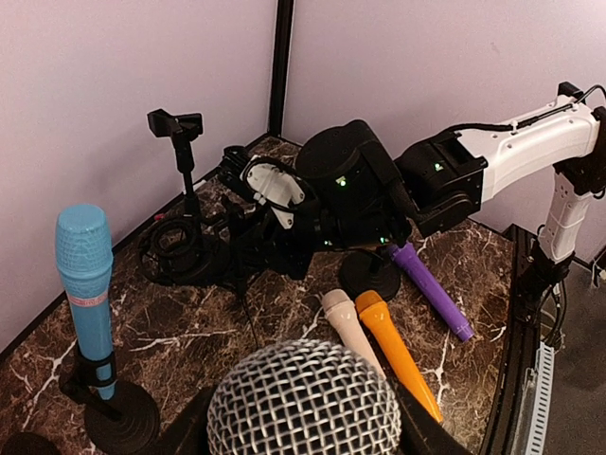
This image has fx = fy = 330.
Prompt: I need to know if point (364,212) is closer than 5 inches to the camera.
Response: no

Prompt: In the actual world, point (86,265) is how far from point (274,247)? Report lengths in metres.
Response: roughly 0.183 metres

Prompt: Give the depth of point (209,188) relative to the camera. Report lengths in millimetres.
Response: About 707 millimetres.

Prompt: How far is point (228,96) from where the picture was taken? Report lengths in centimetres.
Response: Close to 70.2 centimetres.

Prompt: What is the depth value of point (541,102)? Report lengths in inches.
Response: That's 20.8 inches.

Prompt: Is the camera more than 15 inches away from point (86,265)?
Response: no

